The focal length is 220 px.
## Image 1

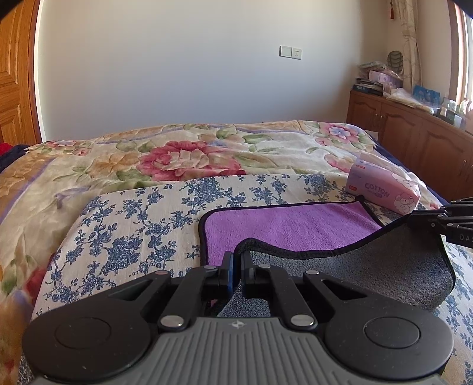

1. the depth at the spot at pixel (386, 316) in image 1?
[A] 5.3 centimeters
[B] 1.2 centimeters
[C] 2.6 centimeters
A
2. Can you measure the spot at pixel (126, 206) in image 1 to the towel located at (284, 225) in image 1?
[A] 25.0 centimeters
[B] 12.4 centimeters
A
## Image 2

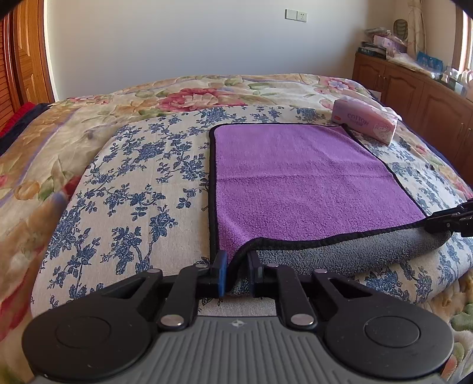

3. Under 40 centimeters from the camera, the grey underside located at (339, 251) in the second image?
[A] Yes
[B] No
A
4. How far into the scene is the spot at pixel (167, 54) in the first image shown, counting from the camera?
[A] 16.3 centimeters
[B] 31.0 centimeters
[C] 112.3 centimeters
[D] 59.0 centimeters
C
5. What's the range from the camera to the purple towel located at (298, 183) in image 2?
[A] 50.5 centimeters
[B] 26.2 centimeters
B
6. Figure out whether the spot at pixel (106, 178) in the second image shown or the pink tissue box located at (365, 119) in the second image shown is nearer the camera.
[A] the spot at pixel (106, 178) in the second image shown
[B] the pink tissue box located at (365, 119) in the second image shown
A
